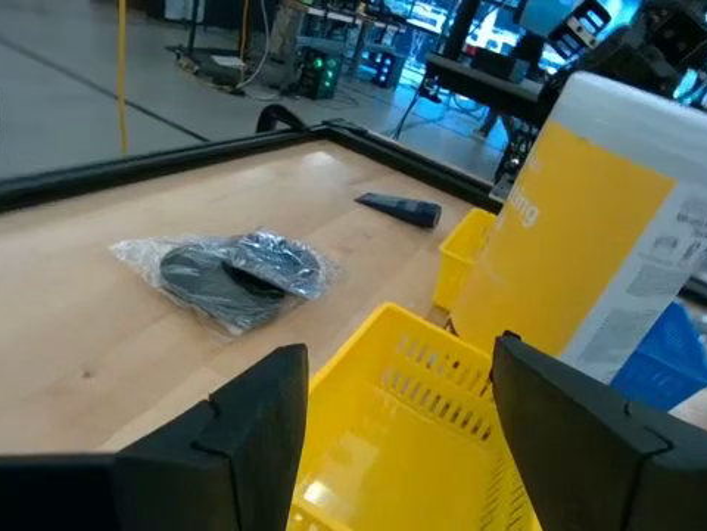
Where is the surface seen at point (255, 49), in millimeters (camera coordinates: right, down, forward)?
(-980, -2158, 4775)

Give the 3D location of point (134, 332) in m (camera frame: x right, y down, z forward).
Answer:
(-0.135, 0.042, 0.293)

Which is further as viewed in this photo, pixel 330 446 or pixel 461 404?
pixel 461 404

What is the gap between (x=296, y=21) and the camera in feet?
15.249

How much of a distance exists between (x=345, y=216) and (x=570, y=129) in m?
0.323

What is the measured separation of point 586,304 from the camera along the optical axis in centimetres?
25.2

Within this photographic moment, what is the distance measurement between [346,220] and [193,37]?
16.209ft

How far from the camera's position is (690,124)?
0.693 feet

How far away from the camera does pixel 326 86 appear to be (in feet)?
16.189

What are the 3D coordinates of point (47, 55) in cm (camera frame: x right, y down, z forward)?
(-232.0, -159.3, 359.8)

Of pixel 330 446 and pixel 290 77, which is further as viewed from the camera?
pixel 290 77

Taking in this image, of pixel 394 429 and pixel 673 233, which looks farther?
pixel 394 429

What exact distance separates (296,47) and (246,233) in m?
4.890

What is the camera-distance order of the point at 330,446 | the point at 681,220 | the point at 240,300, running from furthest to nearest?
the point at 240,300
the point at 330,446
the point at 681,220

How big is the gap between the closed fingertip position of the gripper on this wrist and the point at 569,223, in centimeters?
17.6

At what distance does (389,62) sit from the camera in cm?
480.0

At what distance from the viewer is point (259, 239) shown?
407 millimetres

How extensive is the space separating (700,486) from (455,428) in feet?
0.849

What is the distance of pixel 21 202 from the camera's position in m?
0.369

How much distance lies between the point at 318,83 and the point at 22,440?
5.076 metres

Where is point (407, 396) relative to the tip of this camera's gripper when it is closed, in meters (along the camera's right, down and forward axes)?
(0.024, 0.062, 0.190)

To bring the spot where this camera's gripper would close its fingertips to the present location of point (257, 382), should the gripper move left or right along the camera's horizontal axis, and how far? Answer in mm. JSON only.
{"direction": "left", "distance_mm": 26}

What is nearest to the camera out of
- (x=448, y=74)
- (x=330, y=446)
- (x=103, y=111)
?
(x=330, y=446)

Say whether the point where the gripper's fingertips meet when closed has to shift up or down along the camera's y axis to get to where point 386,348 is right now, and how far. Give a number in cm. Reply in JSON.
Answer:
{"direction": "down", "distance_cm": 3.0}

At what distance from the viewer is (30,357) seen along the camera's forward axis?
0.834 ft

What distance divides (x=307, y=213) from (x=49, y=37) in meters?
4.695

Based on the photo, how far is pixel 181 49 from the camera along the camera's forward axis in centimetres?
464.1
